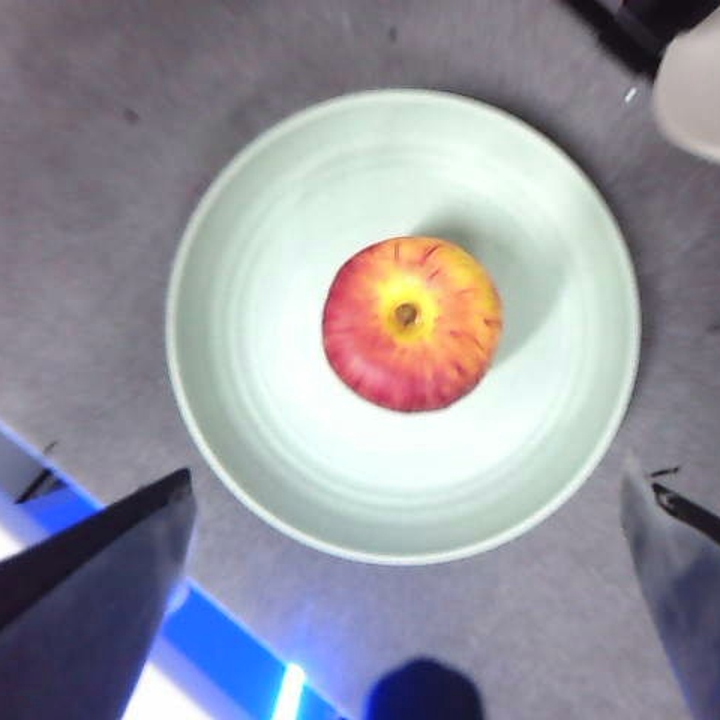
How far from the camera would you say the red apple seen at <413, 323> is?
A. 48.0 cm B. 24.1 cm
B. 24.1 cm
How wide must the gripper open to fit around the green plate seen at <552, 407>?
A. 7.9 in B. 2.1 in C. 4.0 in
A. 7.9 in
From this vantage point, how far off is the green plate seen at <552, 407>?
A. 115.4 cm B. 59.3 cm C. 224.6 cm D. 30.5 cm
D. 30.5 cm
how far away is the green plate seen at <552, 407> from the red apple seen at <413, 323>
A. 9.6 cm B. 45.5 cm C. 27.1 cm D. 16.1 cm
A. 9.6 cm
